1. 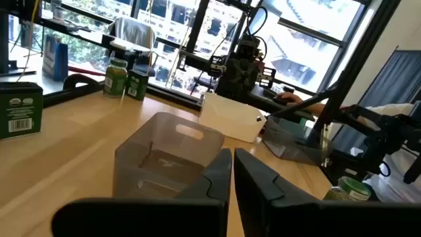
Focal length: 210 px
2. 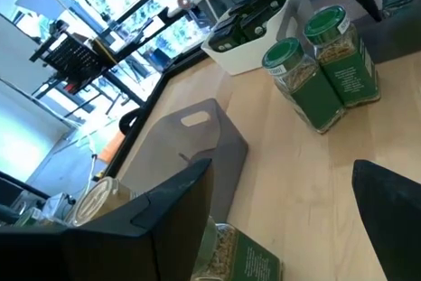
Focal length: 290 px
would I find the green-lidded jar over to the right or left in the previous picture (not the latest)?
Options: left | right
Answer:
left
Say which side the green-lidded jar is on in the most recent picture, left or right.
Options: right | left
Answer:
right
